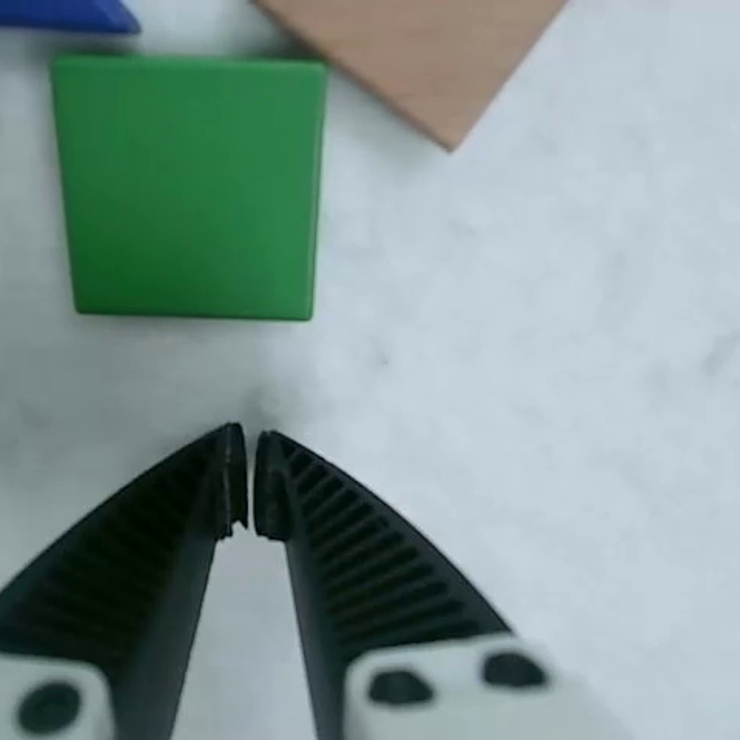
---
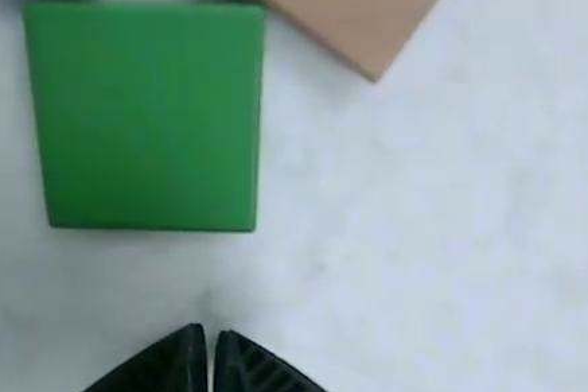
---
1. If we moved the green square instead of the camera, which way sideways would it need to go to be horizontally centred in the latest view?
right
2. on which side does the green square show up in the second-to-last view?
left
